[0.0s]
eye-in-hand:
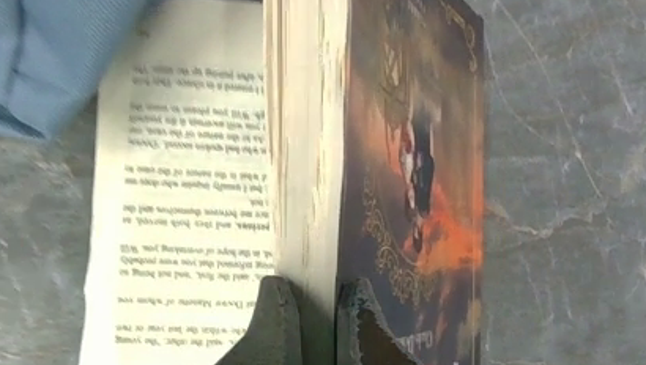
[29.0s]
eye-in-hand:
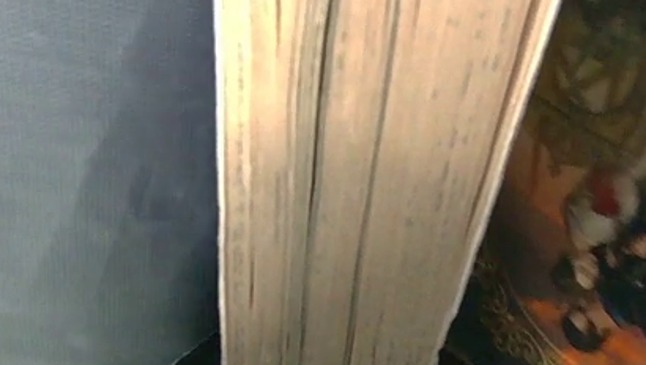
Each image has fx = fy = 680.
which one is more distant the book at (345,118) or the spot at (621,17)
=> The spot at (621,17)
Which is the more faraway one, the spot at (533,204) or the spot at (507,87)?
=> The spot at (533,204)
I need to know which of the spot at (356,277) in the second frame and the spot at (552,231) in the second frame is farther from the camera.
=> The spot at (552,231) in the second frame
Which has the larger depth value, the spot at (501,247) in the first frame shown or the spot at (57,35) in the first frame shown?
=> The spot at (501,247) in the first frame shown
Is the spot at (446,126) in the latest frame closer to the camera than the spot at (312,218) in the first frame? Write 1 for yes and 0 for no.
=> 1
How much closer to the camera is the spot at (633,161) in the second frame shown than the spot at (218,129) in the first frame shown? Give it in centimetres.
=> 15.4 cm
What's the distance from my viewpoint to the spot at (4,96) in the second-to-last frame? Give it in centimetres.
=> 23.5 cm
